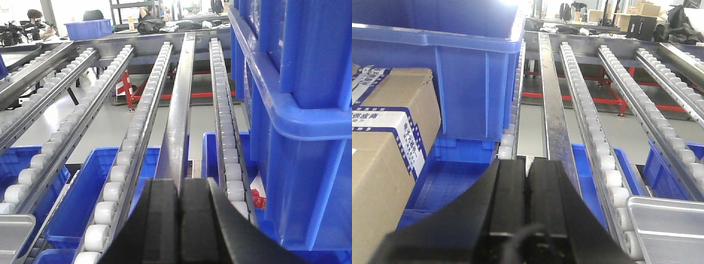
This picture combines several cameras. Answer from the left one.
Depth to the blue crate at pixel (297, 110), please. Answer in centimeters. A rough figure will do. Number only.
20
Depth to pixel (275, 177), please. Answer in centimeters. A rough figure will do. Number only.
27
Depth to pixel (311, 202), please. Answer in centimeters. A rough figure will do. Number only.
25
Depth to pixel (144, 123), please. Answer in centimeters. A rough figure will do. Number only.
56
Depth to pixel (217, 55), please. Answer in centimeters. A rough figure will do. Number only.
88
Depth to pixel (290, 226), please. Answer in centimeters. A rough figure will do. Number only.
27
